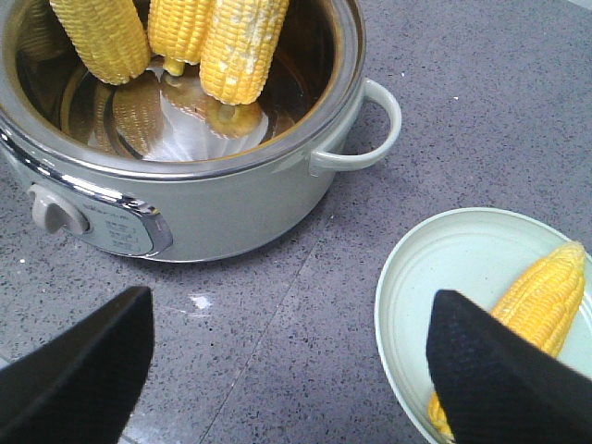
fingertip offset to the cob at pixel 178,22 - 8.0 cm left / 7.5 cm up / 24.6 cm forward
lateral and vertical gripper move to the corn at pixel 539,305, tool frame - 16.9 cm right / 10.7 cm down
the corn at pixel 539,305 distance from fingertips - 26.2 cm
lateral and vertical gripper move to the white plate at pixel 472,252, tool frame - 14.5 cm right / 9.8 cm down
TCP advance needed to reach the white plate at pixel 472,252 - 23.4 cm
